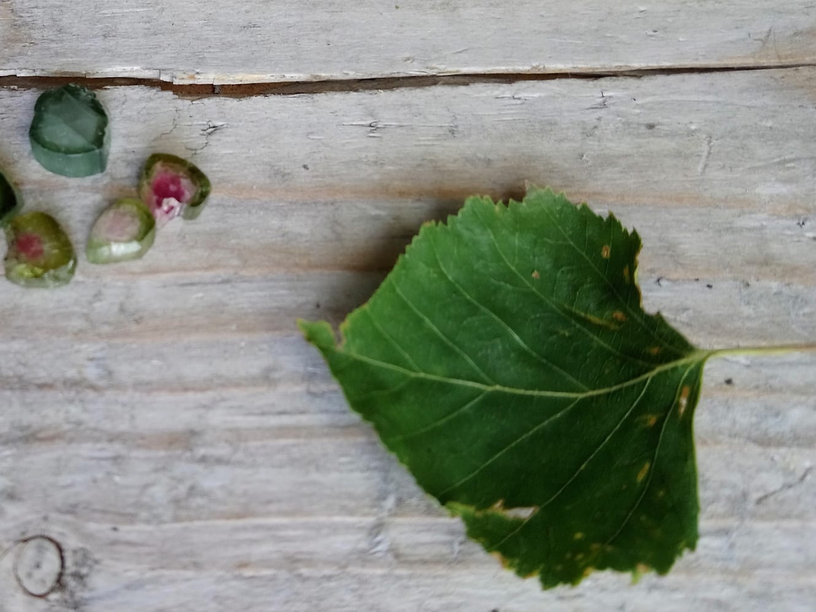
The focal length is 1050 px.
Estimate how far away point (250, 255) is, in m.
0.145
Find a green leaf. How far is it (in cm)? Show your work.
Pixel: (532, 386)
Endpoints: (414, 238), (670, 563)
Size in pixels = √((670 − 414)² + (563 − 238)²) = 414 px
Physical size ≈ 5.4 cm
Depth = focal length × physical size / size in pixels = 1050 × 5.4 / 414 = 13.7 cm
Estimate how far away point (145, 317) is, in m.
0.144
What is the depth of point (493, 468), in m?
0.136
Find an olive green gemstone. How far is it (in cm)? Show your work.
Pixel: (38, 252)
Endpoints: (17, 216), (58, 285)
Size in pixels = √((58 − 17)² + (285 − 216)²) = 80 px
Physical size ≈ 1.1 cm
Depth = focal length × physical size / size in pixels = 1050 × 1.1 / 80 = 14.4 cm
